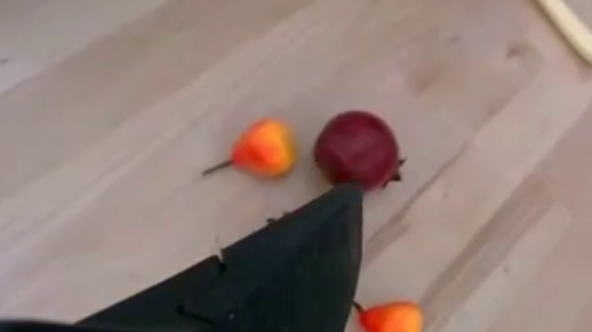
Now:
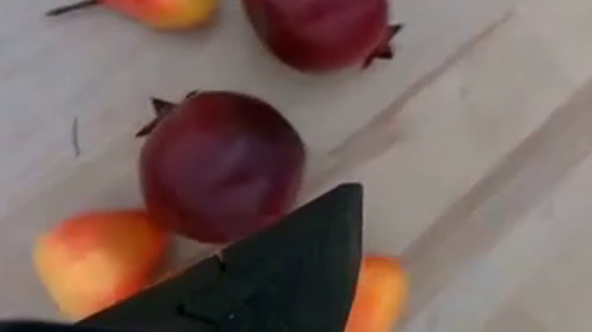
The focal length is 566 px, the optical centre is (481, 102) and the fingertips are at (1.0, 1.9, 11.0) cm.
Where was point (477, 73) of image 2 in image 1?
[452, 184]
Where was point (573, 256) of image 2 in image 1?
[525, 299]
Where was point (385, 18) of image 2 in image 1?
[396, 156]
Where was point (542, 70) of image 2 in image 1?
[491, 178]
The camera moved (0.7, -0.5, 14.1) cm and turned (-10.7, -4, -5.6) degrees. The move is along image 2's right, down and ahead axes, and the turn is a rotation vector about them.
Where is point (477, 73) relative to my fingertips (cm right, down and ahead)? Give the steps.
Same point in image 1: (452, 184)
Lens distortion: small
With the camera's turn undone = (452, 184) rotated by (10.7, 4, 5.6) degrees = (489, 77)
Shift in x = 489 - 477 = 12 px
Pixels from centre = 489 - 481 = 8 px
Depth = (focal length · move right - pixels from centre · move ahead) / shift = (566 · 0.7 - 8 · 14.1) / 12 = (396.2 - 112.8) / 12 = 283.4 / 12 = 23.6 cm
Right of the camera = (x - centre x) · depth / focal length = (477 - 481) · 23.6 / 566 = -0.2 cm
Down from the camera = (y - centre y) · depth / focal length = (73 - 102) · 23.6 / 566 = -1.2 cm
From the fingertips = (right, down, depth) - fingertips = (-0.2, -1.2, 23.6) - (1.0, 1.9, 11.0) = (-1.2, -3.1, 12.6) cm
Between the fingers? no
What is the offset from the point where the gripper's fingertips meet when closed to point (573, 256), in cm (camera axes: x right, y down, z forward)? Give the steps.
Same point in image 1: (525, 299)
Lens distortion: small
With the camera's turn undone = (525, 299) rotated by (10.7, 4, 5.6) degrees = (548, 193)
Shift in y = 193 - 256 = -63 px
Pixels from centre = 193 - 102 = 91 px
Depth = (focal length · move down - pixels from centre · move ahead) / shift = (566 · (-0.5) - 91 · 14.1) / (-63) = (-283 - 1283.1) / (-63) = -1566.1 / (-63) = 24.9 cm
Right of the camera = (x - centre x) · depth / focal length = (573 - 481) · 24.9 / 566 = 4.0 cm
Down from the camera = (y - centre y) · depth / focal length = (256 - 102) · 24.9 / 566 = 6.8 cm
From the fingertips = (right, down, depth) - fingertips = (4.0, 6.8, 24.9) - (1.0, 1.9, 11.0) = (3.0, 4.9, 13.9) cm
Between the fingers? no
